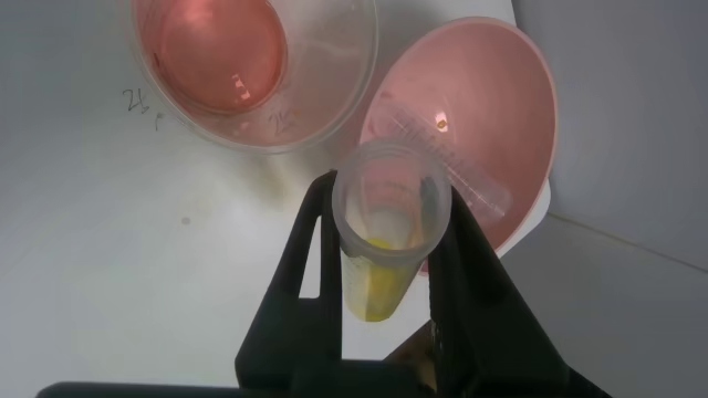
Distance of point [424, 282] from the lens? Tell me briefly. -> Roughly 326 mm.
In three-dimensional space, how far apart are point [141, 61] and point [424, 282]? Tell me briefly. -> I get 268 mm.
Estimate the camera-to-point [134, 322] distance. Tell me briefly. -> That's 222 mm.
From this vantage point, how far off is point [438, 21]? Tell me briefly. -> Somewhere near 253 mm.
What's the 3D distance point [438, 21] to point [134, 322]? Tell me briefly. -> It comes to 285 mm.
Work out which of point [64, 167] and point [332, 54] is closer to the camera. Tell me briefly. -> Should be point [64, 167].
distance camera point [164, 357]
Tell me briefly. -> 238 mm from the camera.
